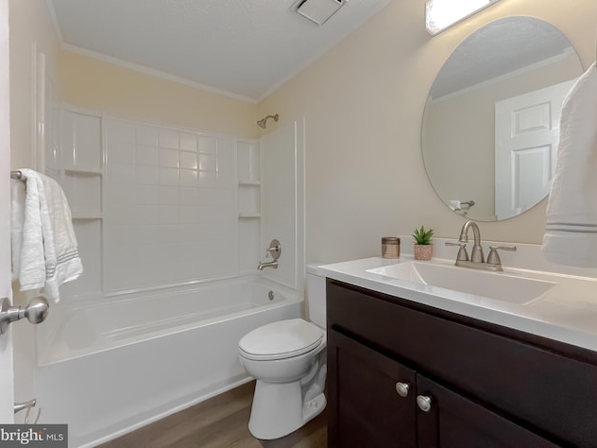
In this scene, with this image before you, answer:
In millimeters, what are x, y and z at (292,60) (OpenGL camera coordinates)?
(-48, 1270, -2029)

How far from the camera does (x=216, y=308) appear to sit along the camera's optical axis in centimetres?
247

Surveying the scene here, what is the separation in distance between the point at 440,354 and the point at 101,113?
2562 mm

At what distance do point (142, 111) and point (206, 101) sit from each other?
0.57 meters

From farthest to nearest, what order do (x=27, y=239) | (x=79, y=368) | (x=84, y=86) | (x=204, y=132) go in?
(x=204, y=132) → (x=84, y=86) → (x=79, y=368) → (x=27, y=239)

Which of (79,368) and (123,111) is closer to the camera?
(79,368)

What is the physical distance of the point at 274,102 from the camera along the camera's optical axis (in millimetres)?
2473

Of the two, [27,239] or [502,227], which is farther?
[502,227]

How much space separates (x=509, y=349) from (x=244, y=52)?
2.22 metres

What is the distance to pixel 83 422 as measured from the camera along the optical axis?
50.0 inches

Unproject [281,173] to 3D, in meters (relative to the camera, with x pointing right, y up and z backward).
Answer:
(-0.15, 0.46, -2.36)

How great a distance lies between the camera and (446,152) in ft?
4.05

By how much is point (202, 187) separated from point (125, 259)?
2.87ft

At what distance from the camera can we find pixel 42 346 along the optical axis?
127 cm

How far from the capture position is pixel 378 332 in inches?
32.2

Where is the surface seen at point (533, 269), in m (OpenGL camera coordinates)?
(0.84, -0.16, -0.94)

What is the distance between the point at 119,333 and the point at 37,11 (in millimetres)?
2012

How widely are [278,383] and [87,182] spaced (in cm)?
198

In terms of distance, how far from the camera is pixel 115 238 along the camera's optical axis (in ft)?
6.70

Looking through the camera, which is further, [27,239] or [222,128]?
[222,128]

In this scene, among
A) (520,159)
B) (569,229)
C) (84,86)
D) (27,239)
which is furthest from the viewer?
(84,86)

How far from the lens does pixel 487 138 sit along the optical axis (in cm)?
110

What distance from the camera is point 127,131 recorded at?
6.84 feet
